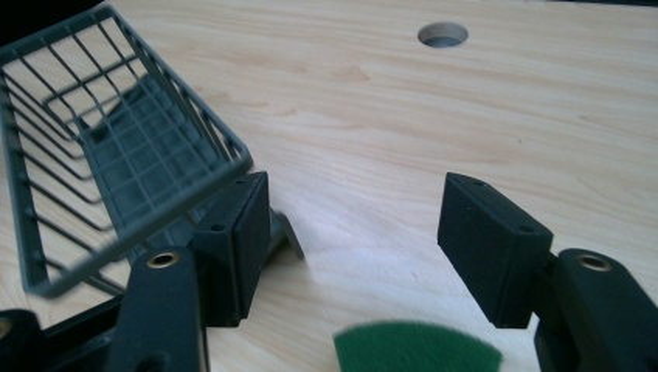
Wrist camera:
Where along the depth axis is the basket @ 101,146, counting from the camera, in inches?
11.8 inches.
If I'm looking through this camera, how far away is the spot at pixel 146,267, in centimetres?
6.7 centimetres.
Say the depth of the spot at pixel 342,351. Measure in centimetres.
15.6 centimetres.
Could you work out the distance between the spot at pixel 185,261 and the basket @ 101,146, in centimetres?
29.3 centimetres.
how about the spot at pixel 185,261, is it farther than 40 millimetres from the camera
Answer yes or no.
Yes.
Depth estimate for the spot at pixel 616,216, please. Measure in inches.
8.0 inches.
